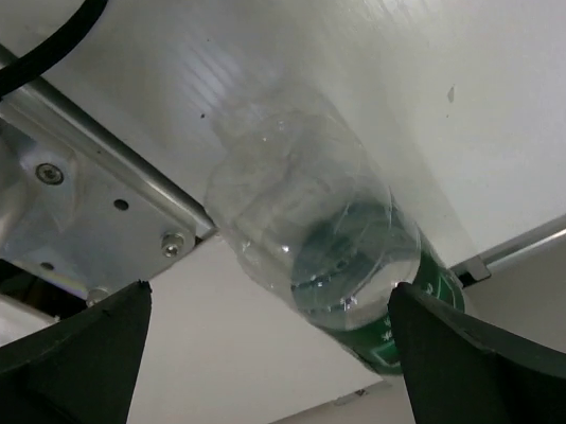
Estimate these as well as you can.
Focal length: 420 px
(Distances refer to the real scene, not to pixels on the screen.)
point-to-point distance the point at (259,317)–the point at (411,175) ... 5.0 inches.
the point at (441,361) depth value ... 4.1 inches.
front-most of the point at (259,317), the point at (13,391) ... The point at (13,391).
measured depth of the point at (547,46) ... 6.2 inches.
